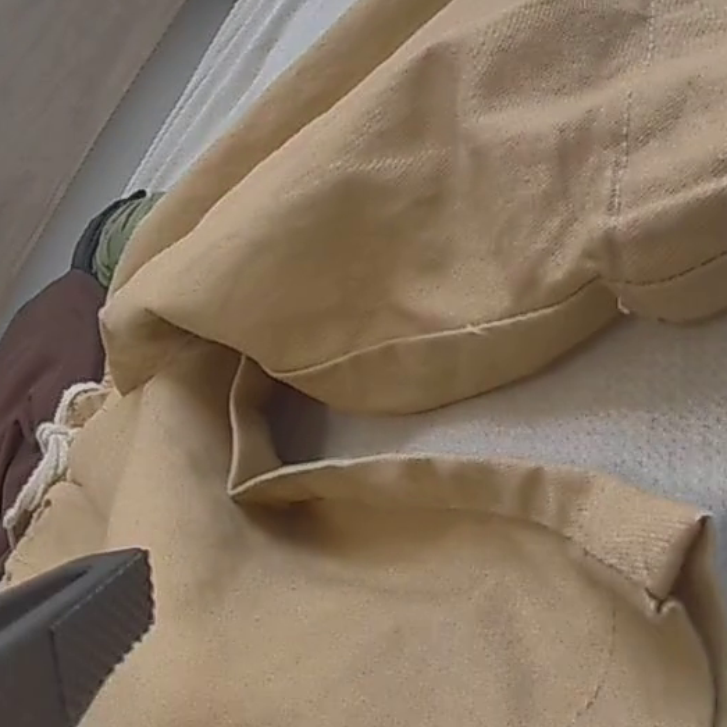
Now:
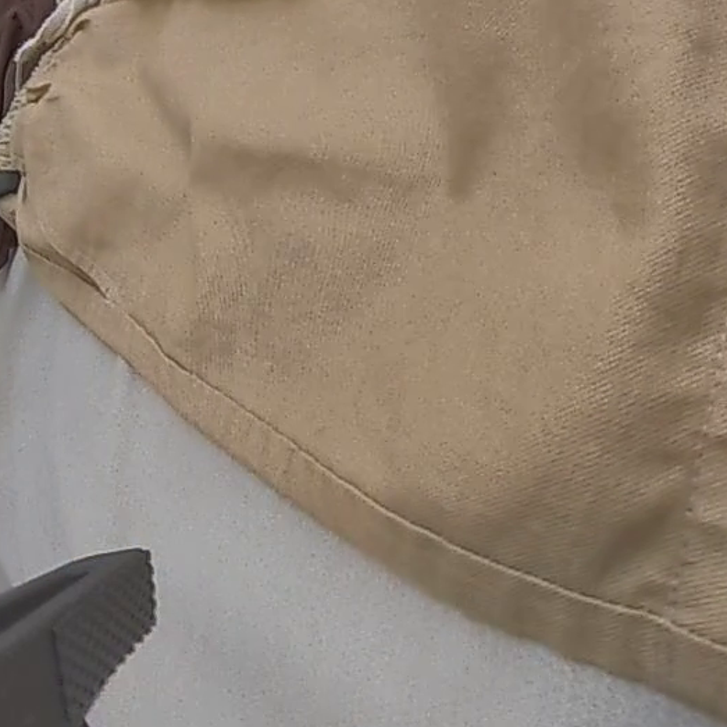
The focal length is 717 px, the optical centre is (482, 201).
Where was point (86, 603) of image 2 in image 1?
on the gripper
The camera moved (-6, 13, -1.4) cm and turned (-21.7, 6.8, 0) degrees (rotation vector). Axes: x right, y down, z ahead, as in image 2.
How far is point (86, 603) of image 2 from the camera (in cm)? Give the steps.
In image 1: it moves with the camera, so can't triangulate
Depth ~ 7.3 cm
